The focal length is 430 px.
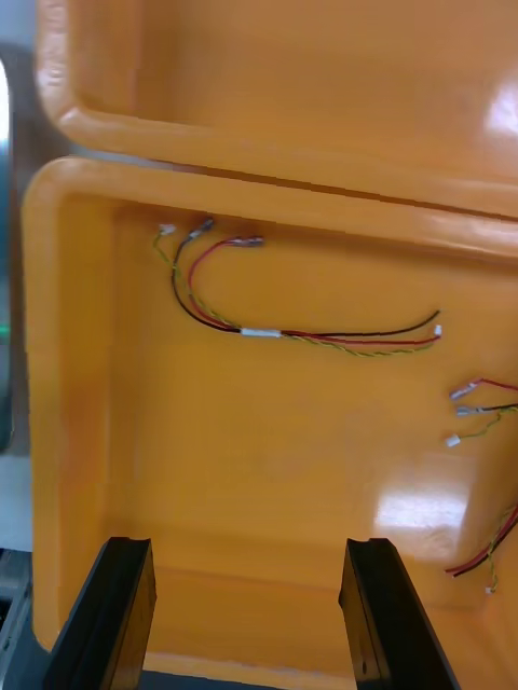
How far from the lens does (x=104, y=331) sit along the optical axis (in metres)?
0.266

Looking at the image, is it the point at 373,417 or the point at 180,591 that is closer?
the point at 373,417

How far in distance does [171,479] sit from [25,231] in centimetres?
19.2

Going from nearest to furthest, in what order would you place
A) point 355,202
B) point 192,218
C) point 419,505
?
point 355,202 < point 192,218 < point 419,505

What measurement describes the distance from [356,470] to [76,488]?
0.608 feet

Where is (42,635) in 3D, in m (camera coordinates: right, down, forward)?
(-0.133, 0.187, 0.270)

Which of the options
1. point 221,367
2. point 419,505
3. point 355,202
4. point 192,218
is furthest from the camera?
point 419,505

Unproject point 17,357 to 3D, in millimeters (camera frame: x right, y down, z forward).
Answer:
(-152, 8, 278)

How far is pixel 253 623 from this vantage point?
0.987 feet

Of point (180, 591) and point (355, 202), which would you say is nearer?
point (355, 202)

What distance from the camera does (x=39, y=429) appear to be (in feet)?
0.733

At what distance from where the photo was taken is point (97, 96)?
18.9cm

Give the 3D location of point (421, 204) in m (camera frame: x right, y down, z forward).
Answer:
(0.075, -0.061, 0.185)

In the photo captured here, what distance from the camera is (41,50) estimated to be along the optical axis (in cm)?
16.8

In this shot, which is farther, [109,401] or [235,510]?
[235,510]

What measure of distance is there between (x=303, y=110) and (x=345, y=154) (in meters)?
0.068

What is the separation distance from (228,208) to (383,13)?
13.7 cm

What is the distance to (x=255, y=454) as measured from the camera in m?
0.296

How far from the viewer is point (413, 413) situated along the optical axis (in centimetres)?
28.3

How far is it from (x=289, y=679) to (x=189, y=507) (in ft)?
0.419

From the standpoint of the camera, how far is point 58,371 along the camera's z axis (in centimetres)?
21.3

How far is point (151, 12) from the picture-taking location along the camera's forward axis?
21.7cm

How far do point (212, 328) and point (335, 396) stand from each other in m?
0.092
